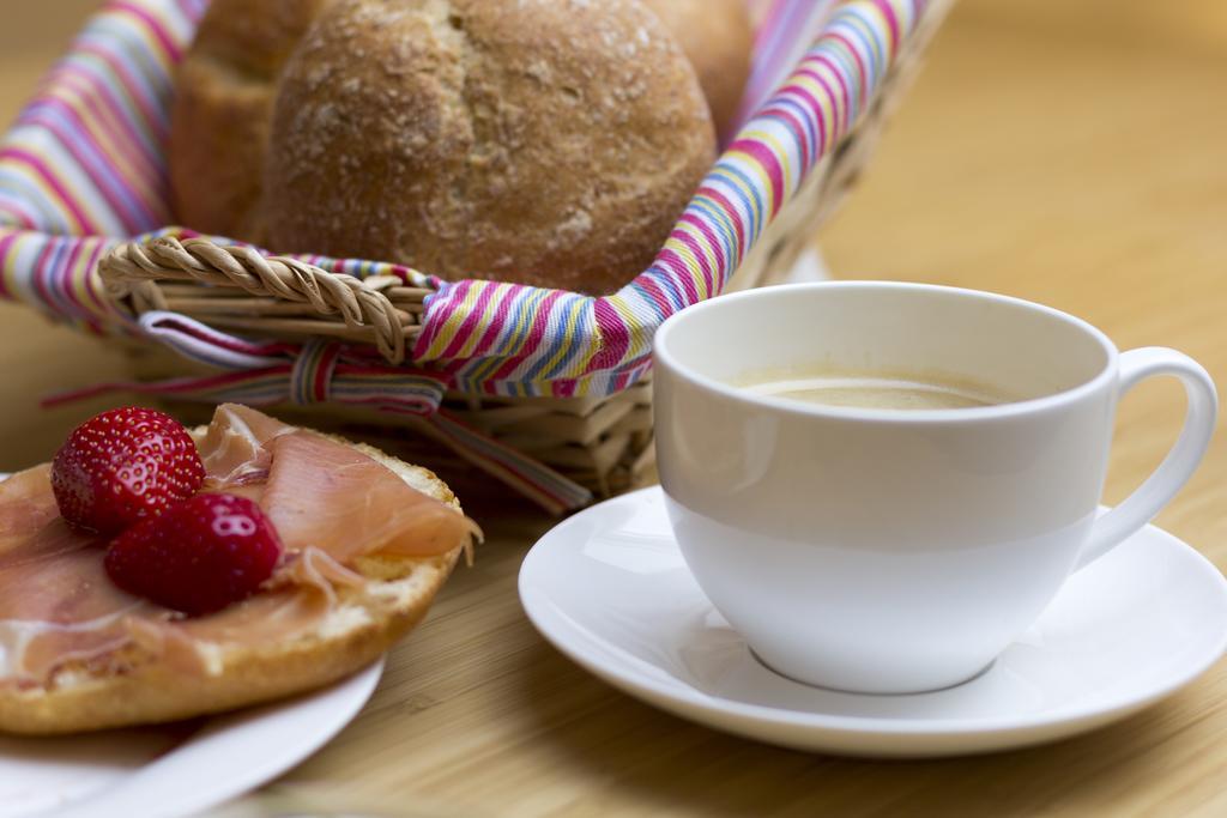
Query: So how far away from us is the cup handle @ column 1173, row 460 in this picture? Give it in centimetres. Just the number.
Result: 42.6
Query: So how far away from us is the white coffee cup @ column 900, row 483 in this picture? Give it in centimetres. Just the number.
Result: 38.5
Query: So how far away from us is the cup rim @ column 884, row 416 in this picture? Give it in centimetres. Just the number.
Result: 38.3
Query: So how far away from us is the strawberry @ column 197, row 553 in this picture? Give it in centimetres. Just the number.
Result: 40.4
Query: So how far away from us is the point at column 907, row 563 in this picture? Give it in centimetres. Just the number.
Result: 39.0
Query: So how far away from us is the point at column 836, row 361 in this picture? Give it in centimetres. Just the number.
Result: 44.9
